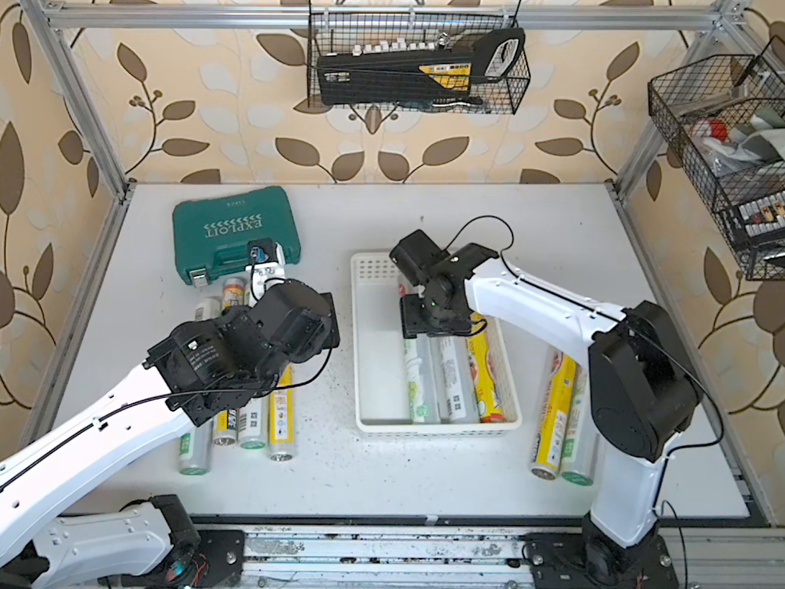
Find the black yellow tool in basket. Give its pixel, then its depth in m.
(449, 71), 0.829 m
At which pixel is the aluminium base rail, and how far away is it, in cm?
(295, 579), 74.1 cm
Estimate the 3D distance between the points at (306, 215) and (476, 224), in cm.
45.7
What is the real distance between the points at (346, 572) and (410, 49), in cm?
78.0
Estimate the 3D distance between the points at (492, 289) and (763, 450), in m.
0.641
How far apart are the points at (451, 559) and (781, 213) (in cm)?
65.4
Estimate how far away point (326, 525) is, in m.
0.791
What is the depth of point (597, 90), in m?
1.071
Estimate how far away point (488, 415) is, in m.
0.856
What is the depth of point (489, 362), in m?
0.913
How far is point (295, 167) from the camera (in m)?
1.234
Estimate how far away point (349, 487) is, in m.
0.827
